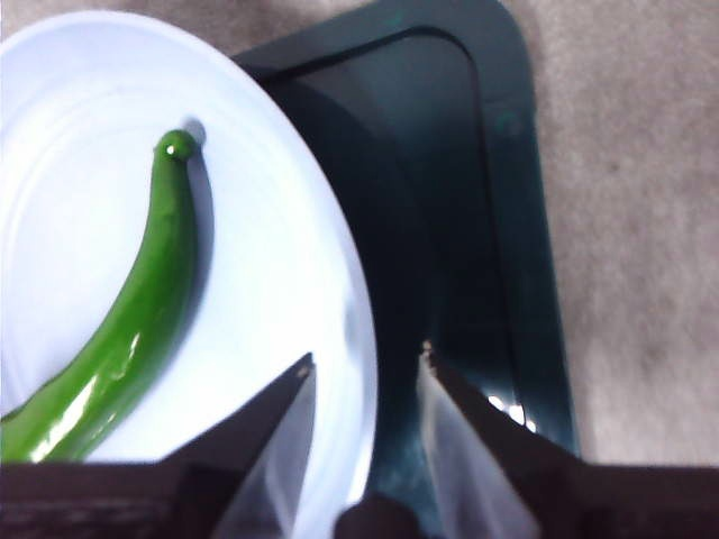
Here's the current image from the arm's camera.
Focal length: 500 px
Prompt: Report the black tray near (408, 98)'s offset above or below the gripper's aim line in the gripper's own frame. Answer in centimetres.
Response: up: 7

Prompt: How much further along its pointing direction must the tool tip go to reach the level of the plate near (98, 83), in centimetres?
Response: 8

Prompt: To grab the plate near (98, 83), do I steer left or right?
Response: left

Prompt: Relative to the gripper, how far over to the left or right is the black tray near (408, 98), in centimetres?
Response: right: 1

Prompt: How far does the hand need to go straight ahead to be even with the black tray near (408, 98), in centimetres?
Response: 4

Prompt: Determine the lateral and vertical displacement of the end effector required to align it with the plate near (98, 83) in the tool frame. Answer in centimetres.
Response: left: 9 / up: 7

